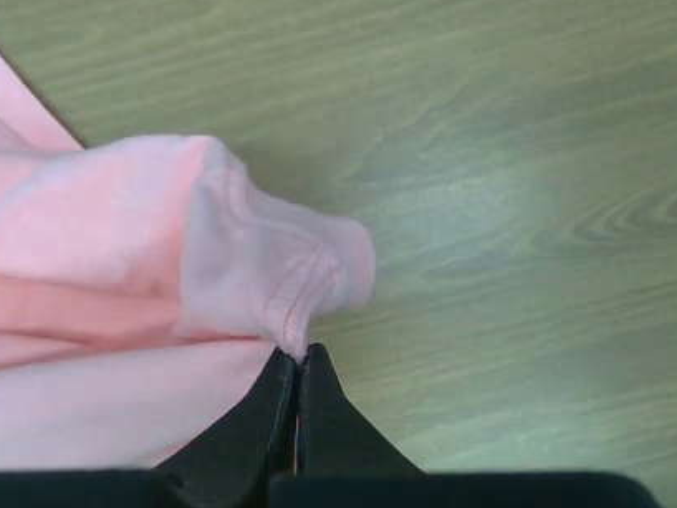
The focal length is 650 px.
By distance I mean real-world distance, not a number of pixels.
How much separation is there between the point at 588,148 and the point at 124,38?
0.811 ft

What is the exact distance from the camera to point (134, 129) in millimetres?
338

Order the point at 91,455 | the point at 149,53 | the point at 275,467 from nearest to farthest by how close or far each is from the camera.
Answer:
1. the point at 275,467
2. the point at 91,455
3. the point at 149,53

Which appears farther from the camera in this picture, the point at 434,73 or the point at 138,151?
the point at 434,73

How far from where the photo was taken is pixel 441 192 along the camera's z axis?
13.35 inches

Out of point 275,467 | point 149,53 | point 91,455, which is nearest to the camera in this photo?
point 275,467

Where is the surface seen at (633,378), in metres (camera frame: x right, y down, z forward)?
(0.154, 0.065, 0.339)

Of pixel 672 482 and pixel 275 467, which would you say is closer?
pixel 275 467

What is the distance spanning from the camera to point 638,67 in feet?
1.113

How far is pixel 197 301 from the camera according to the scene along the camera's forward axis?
0.748 feet

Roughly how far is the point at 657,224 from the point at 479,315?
0.342 ft

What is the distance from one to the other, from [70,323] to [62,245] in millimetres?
55

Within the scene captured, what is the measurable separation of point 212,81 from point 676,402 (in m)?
0.295

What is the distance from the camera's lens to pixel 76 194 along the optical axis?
0.929ft

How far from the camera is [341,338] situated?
339mm

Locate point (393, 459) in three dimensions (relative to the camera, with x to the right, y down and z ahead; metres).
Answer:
(0.007, 0.027, 0.084)

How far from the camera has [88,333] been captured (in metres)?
0.321

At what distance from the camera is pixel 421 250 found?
0.339 metres

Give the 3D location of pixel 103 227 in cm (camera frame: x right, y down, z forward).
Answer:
(-10.2, -1.1, 28.1)

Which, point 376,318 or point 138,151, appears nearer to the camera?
point 138,151

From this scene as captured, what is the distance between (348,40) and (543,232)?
142mm

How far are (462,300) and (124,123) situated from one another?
7.82 inches

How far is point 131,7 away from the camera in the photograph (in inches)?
13.32
